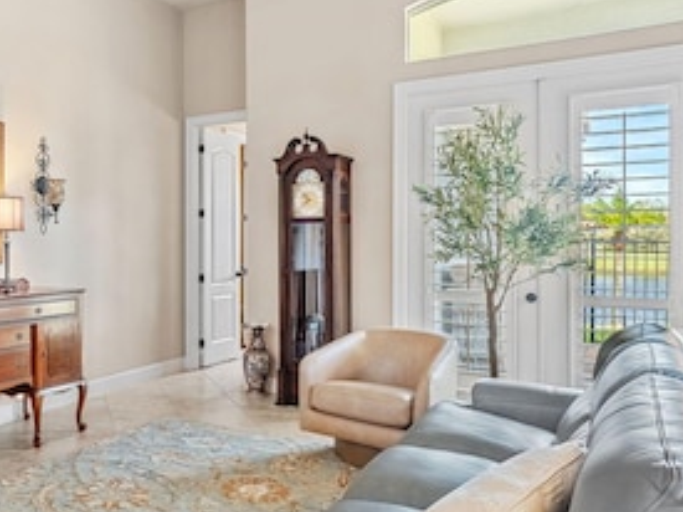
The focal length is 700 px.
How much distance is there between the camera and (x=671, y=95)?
476 centimetres

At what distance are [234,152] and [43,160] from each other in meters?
2.55

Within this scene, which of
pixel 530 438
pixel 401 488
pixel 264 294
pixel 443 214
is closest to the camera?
pixel 401 488

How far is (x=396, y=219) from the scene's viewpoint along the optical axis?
5.41 metres

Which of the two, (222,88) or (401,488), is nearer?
(401,488)

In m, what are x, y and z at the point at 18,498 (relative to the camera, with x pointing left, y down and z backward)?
(1.54, 1.16, -3.12)

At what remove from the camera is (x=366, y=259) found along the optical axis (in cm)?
550

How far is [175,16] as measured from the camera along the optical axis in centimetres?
643

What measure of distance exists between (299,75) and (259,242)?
1387 millimetres

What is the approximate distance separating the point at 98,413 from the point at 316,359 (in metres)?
1.91

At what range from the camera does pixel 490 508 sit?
1.50 meters

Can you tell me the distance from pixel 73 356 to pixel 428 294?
8.49 ft

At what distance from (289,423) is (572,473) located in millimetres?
3435

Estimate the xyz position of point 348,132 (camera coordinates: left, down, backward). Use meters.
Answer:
(-0.01, -0.95, -5.53)

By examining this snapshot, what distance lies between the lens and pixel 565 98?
5003 millimetres

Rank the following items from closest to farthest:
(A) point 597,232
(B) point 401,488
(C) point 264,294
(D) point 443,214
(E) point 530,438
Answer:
(B) point 401,488, (E) point 530,438, (D) point 443,214, (A) point 597,232, (C) point 264,294

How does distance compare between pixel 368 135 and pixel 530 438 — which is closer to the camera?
pixel 530 438

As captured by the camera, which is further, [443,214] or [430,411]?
[443,214]

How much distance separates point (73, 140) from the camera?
5161 mm

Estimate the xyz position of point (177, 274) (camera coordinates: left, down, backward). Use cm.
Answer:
(157, 18, -645)

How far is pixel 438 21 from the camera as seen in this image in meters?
5.40

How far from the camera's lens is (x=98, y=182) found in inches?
215

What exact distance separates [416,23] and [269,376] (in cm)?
293
